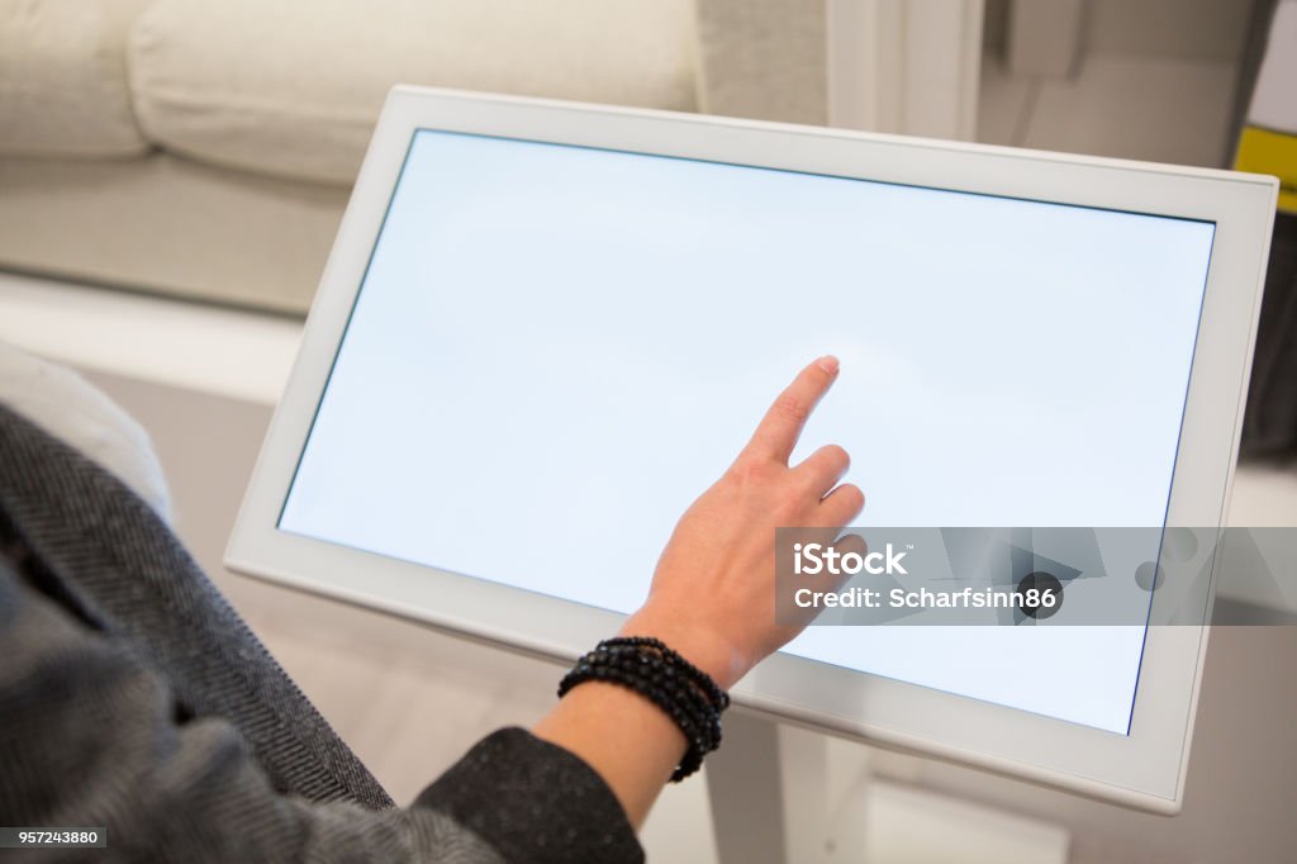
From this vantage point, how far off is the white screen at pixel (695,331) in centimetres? 91
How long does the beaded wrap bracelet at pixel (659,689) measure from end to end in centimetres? 7
